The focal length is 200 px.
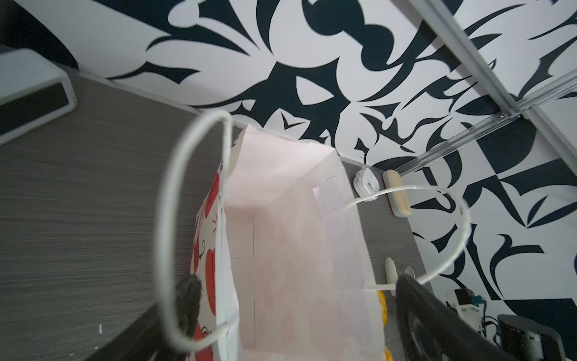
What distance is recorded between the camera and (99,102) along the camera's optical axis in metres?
0.36

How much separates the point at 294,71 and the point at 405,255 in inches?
25.56

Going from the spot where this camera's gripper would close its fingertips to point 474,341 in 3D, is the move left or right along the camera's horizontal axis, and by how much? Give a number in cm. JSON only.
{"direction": "right", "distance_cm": 5.5}

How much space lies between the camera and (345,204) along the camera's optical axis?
229 millimetres

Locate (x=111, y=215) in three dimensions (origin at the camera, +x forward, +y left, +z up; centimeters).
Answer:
(30.4, 27.9, -6.1)

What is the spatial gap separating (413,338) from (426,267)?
0.87m

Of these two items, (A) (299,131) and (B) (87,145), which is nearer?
(B) (87,145)

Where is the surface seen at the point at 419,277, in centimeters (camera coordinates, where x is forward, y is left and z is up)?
(66.4, -40.9, -32.4)

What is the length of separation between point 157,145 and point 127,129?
0.172ft

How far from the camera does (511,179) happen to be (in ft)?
2.03

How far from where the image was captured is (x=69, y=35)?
33.9cm

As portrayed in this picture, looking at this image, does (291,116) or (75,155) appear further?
(291,116)

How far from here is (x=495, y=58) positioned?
1.582 ft

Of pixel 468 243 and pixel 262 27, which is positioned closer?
pixel 262 27

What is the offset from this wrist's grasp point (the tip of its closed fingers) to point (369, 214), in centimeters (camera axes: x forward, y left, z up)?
(57.5, -24.6, -7.9)

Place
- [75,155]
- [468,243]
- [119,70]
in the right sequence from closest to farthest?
[75,155] → [119,70] → [468,243]

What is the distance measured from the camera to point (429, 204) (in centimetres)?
80.2

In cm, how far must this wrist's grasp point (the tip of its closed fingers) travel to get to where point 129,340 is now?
6.0

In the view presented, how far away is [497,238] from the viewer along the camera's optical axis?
625 mm

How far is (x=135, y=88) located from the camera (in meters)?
0.43

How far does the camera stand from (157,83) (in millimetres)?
427

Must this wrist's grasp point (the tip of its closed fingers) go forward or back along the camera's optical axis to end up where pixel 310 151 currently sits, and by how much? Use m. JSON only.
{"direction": "forward", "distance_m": 0.153}

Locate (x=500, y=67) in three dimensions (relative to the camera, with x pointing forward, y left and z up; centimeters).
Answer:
(50.6, -51.8, 24.8)

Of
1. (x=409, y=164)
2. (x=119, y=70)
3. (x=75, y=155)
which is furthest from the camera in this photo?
(x=409, y=164)

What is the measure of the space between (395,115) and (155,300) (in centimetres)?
69.7

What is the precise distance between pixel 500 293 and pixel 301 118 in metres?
0.77

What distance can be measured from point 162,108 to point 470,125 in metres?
0.93
